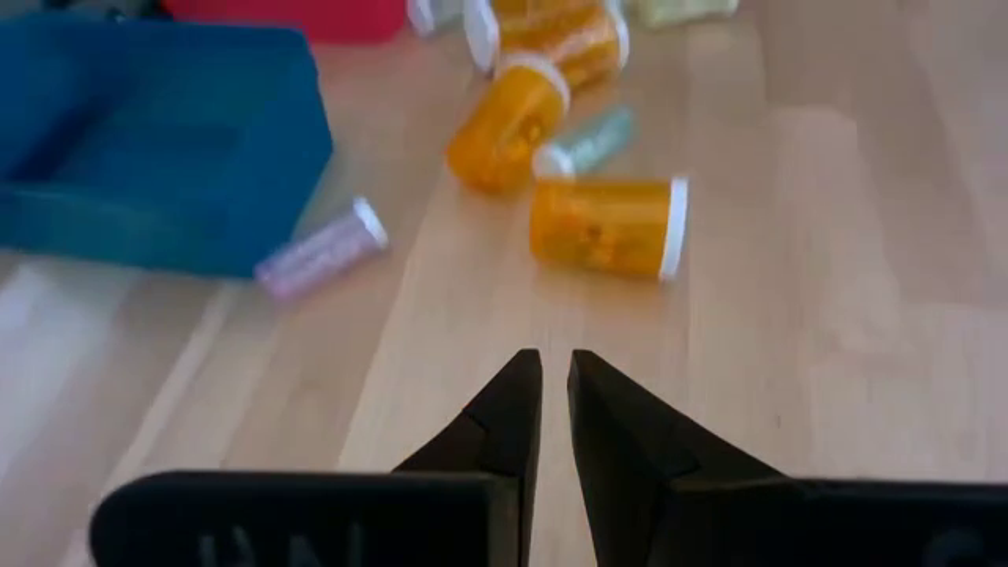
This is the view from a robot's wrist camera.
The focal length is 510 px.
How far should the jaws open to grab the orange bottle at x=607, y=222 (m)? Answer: 0.042 m
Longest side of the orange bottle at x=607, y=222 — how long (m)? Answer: 0.070 m
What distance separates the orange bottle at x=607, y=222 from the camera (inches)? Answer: 9.1 in
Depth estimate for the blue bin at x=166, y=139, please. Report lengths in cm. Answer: 32.3 cm
